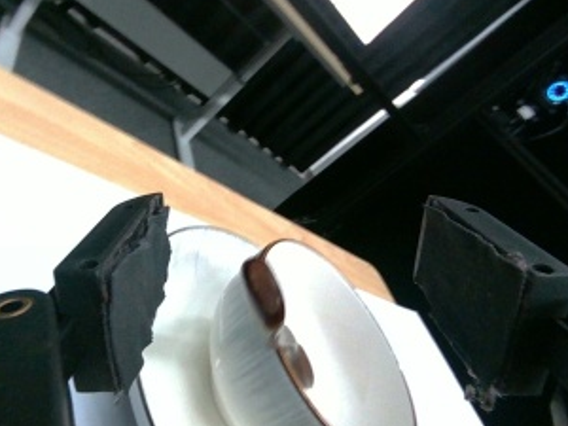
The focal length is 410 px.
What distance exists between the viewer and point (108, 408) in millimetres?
162

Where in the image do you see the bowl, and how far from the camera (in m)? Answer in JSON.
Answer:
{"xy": [347, 360], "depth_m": 0.238}

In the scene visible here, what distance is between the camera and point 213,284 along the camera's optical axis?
248mm

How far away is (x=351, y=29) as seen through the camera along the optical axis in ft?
5.264

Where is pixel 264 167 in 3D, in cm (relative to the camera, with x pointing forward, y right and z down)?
(240.3, -12.0, -26.6)

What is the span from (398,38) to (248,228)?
2.107 metres

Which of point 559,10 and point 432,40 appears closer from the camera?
point 559,10

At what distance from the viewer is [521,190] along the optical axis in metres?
1.266

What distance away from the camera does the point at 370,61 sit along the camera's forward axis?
2.258 meters

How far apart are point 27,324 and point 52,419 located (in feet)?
0.065

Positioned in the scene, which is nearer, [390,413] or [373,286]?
[390,413]

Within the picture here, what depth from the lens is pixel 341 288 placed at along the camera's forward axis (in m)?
0.248

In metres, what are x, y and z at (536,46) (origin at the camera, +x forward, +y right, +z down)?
(1.298, 0.769, -0.509)

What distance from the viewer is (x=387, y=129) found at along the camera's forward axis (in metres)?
1.455

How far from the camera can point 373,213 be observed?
153.3cm

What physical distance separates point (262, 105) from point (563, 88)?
54.49 inches

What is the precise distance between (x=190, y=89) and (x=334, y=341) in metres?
2.000

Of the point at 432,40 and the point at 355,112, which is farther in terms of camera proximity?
the point at 355,112
